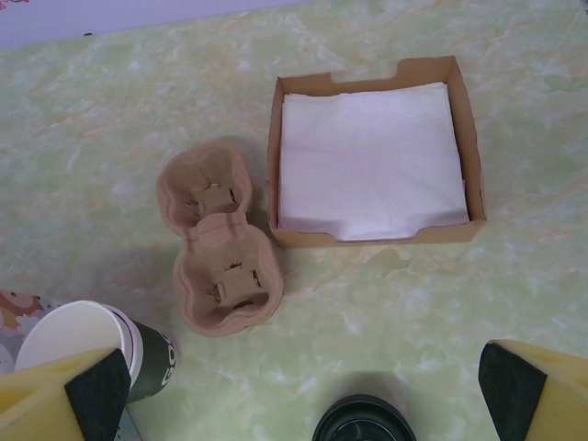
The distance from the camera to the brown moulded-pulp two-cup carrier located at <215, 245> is 36.9 cm.
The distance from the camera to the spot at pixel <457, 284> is 36.4 cm.
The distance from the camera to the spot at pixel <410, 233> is 37.2 cm.
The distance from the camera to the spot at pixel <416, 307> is 36.3 cm.
